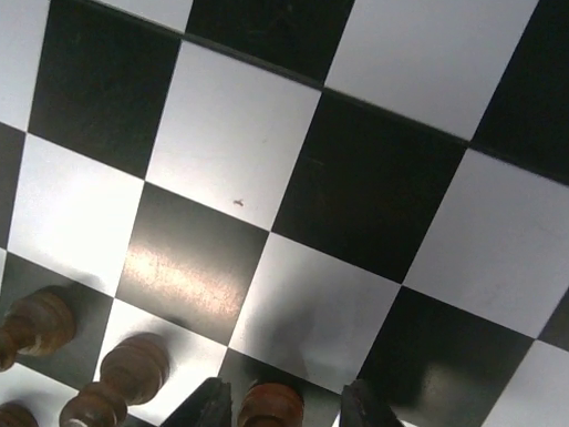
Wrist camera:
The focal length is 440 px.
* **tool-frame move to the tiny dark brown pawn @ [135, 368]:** Left by 37 millimeters, up by 2 millimeters, forward by 9 millimeters.
